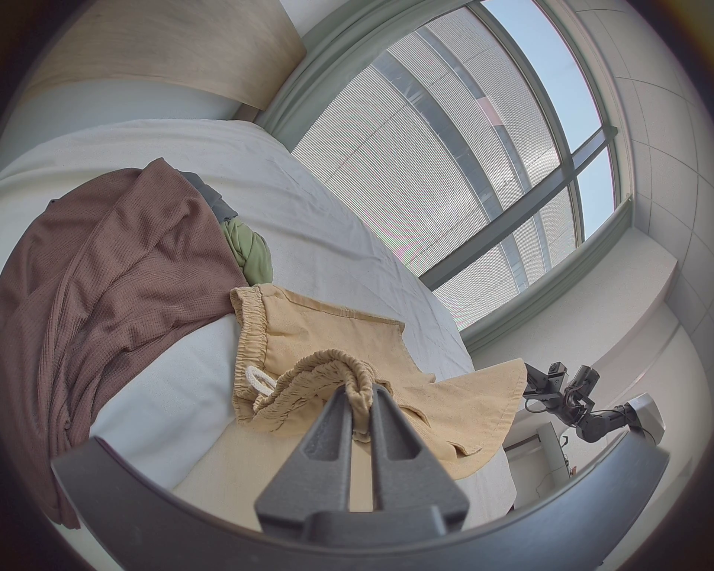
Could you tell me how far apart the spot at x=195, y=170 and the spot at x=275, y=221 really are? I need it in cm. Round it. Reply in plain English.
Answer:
About 21 cm, straight-line.
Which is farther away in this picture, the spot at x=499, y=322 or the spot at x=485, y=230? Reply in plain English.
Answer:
My answer is the spot at x=499, y=322.
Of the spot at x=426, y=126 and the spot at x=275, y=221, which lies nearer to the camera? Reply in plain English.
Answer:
The nearer one is the spot at x=275, y=221.
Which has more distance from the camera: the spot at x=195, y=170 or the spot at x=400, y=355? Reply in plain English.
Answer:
The spot at x=400, y=355.
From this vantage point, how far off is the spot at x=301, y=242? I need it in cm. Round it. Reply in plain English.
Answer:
Estimated at 45 cm.
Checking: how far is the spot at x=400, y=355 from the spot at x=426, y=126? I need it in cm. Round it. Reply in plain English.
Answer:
Just about 122 cm.
